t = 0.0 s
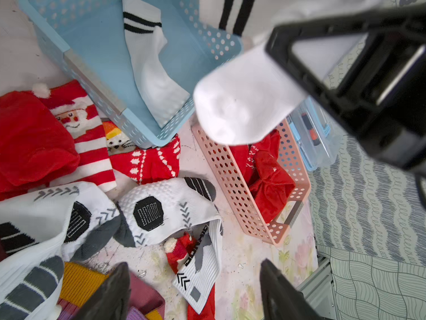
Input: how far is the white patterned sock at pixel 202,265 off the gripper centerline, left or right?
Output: right: 1.3 cm
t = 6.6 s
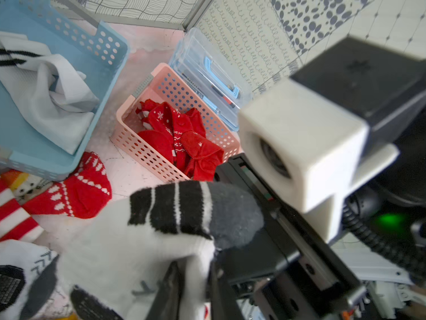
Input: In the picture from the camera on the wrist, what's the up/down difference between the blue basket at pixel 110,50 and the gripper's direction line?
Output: up: 10.9 cm
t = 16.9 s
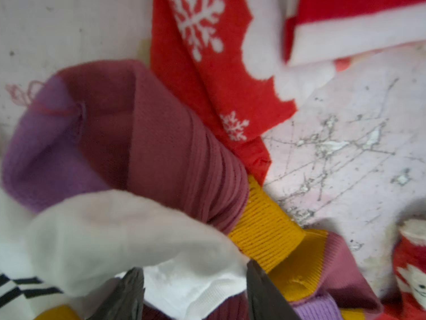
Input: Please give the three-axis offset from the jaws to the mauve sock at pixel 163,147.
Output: left: 1.3 cm; up: 6.0 cm; forward: 0.9 cm
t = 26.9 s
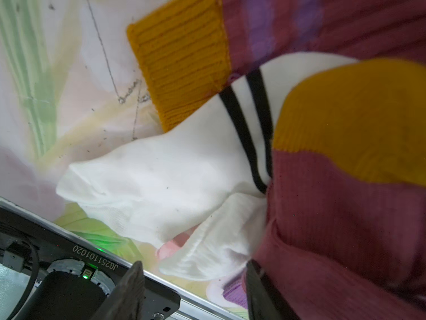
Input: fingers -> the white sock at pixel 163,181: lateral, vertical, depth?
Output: left: 2.1 cm; up: 2.1 cm; forward: 4.7 cm
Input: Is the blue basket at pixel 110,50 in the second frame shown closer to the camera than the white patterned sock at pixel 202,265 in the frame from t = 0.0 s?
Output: no
